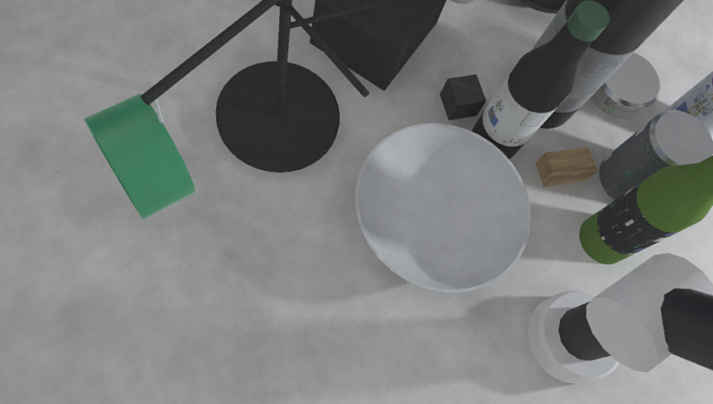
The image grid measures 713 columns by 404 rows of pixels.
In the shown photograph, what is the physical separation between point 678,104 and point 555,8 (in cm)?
20.2

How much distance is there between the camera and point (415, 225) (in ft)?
2.188

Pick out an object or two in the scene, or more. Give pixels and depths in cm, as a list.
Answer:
- bowl (443,208): 68.0 cm
- cube (462,97): 69.9 cm
- can (655,151): 62.8 cm
- bottle (540,82): 57.9 cm

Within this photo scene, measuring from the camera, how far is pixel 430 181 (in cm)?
68.9

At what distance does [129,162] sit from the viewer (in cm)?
45.8

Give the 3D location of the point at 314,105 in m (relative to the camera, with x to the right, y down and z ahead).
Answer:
(-0.049, -0.110, 0.692)

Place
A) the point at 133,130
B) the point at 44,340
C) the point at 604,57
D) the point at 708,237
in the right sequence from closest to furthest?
the point at 133,130 → the point at 44,340 → the point at 604,57 → the point at 708,237

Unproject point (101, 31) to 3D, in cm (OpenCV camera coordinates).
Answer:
(-29.7, -19.8, 70.1)

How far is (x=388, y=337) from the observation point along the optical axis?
0.621 m

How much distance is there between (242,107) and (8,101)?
24.9cm

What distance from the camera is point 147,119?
0.469 metres

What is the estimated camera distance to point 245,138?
2.176 feet

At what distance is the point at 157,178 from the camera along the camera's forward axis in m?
0.472

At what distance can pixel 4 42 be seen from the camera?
2.220 ft

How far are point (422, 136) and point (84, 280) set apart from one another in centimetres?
38.3

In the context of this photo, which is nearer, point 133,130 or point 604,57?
point 133,130

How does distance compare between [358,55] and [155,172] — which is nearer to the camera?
[155,172]

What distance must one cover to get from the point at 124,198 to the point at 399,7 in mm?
366
